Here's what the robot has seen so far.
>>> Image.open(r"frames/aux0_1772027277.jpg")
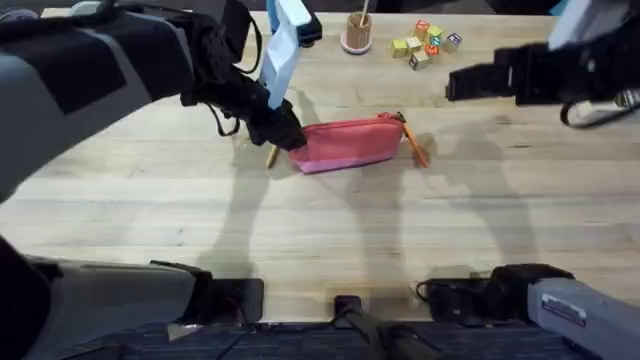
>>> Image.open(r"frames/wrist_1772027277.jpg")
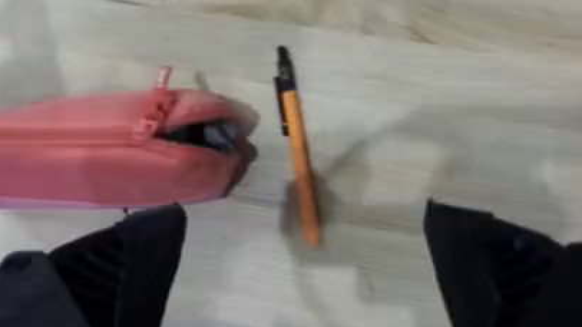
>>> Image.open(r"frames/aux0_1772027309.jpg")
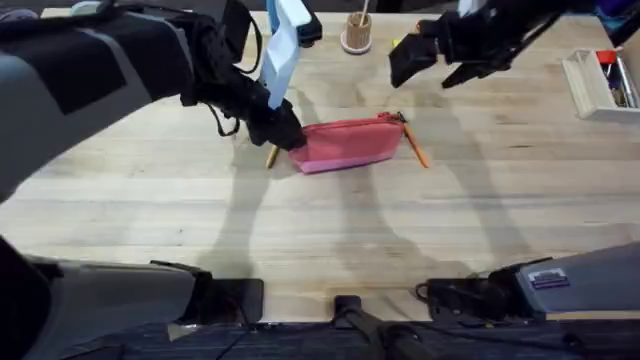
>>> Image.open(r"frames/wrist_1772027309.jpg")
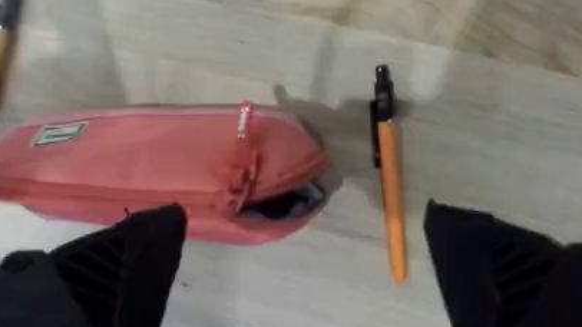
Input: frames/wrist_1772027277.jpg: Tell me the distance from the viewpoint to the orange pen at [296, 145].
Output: The z-distance from the camera to the orange pen at [296, 145] is 379 mm.
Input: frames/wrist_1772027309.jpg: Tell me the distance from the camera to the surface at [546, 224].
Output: The surface at [546, 224] is at a depth of 325 mm.
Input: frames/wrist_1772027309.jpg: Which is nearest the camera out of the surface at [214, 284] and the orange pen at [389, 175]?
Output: Measured from the camera, the closer of the surface at [214, 284] and the orange pen at [389, 175] is the orange pen at [389, 175].
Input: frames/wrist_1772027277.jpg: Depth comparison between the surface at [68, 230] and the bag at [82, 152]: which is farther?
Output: In terms of distance to the camera, between the surface at [68, 230] and the bag at [82, 152] the larger belongs to the surface at [68, 230].
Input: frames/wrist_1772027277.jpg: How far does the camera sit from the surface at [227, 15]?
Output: The z-distance from the camera to the surface at [227, 15] is 396 mm.
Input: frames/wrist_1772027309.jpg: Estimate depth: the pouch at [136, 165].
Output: The distance between the lens and the pouch at [136, 165] is 297 mm.
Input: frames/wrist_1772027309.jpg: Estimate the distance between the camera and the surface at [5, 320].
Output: The surface at [5, 320] is at a depth of 118 mm.
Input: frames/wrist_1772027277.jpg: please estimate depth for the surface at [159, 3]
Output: The camera is separated from the surface at [159, 3] by 404 mm.
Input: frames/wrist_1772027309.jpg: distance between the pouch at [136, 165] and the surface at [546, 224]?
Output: The surface at [546, 224] lies at a distance from the pouch at [136, 165] of about 251 mm.
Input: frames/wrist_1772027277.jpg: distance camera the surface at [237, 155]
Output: The z-distance from the camera to the surface at [237, 155] is 380 mm.
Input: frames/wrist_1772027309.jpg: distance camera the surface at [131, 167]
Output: The surface at [131, 167] sits 297 mm from the camera.
